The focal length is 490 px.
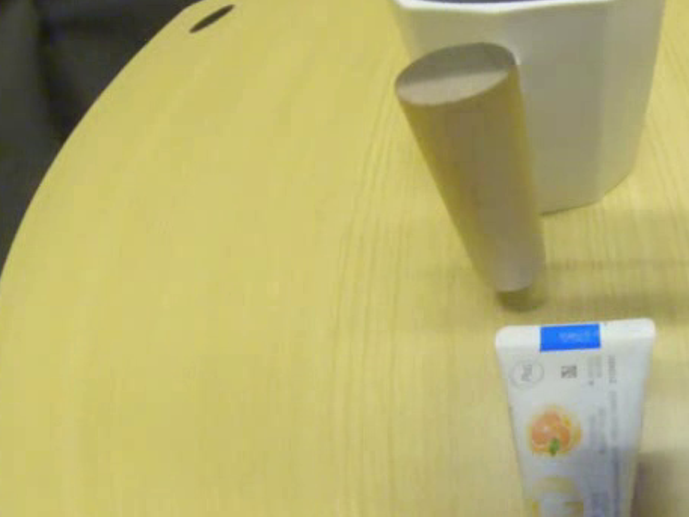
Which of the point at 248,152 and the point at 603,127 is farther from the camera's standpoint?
the point at 248,152

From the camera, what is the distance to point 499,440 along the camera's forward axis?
0.463 ft

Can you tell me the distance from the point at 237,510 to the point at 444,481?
9.6 centimetres

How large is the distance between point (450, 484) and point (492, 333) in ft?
0.204

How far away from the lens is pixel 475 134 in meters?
0.093

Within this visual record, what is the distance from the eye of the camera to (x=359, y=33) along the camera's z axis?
314 mm

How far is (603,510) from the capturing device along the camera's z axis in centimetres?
8.2

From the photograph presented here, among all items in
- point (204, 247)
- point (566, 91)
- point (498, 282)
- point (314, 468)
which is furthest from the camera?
point (204, 247)

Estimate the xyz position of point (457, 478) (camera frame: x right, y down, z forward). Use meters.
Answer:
(0.033, 0.083, 0.141)

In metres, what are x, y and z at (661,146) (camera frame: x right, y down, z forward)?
(0.129, -0.062, 0.171)

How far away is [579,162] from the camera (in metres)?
0.149

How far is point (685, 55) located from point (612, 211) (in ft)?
0.441

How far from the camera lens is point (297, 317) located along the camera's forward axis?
0.669ft

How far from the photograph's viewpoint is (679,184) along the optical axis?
0.518ft

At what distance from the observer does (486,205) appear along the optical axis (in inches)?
4.42

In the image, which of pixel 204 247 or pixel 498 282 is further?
pixel 204 247

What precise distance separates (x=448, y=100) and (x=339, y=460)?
142 mm

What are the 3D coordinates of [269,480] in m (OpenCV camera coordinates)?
(-0.039, 0.095, 0.176)

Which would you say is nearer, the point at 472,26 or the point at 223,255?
the point at 472,26

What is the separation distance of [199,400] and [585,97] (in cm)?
20.6

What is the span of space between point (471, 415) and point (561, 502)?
6.3 cm

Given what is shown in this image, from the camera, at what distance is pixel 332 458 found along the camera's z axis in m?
0.167

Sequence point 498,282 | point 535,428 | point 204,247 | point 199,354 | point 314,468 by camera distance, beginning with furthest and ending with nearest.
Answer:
point 204,247, point 199,354, point 314,468, point 498,282, point 535,428
